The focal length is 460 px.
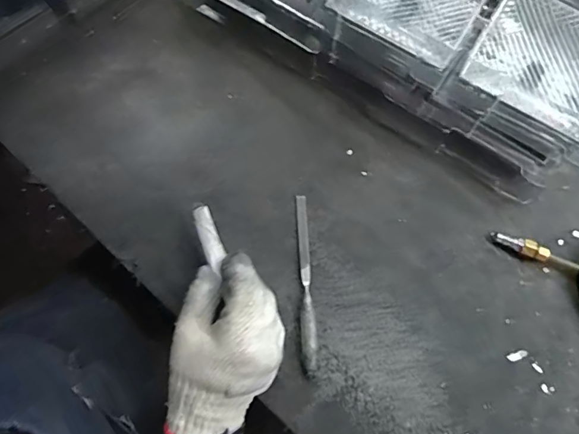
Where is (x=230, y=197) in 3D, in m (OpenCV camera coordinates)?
(-0.063, -0.021, 0.487)

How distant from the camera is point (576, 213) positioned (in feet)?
1.63

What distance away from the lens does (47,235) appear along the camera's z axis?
1277 mm

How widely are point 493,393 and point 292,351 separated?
7.99 inches

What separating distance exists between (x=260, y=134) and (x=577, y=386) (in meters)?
0.42

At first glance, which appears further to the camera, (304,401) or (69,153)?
(69,153)

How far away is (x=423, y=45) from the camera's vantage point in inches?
17.32

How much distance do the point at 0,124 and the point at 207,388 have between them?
14.38 inches

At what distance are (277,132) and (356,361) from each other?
0.838 feet

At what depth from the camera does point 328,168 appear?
1.639 ft

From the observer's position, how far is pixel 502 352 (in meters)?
0.46

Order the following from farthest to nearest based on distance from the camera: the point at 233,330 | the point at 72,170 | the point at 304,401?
1. the point at 72,170
2. the point at 304,401
3. the point at 233,330

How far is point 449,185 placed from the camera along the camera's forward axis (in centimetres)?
49.3

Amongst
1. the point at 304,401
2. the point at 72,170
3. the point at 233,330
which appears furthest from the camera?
the point at 72,170

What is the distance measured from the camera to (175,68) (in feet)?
1.72

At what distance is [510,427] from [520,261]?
0.17 m

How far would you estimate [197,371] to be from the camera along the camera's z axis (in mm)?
372

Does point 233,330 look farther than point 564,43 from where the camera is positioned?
No

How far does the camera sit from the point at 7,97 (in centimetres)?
50.6

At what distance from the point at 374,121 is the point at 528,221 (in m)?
0.20

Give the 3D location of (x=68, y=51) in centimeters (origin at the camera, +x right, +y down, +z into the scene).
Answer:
(-25.4, -19.0, 52.4)

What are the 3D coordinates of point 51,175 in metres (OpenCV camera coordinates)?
(-0.251, -0.044, 0.481)

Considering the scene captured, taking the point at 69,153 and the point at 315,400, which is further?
the point at 69,153
